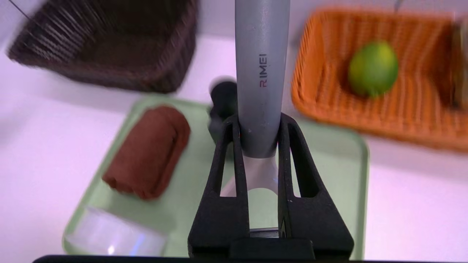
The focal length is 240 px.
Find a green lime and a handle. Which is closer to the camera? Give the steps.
Green lime: at (372, 68), depth ≈ 32.0 cm
Handle: at (261, 66), depth ≈ 11.2 cm
Comparison: 11.2 < 32.0
Closer to the camera: handle
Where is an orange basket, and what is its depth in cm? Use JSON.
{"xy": [328, 110], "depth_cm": 28.1}
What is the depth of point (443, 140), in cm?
25.0
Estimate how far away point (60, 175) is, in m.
0.380
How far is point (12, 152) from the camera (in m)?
0.413
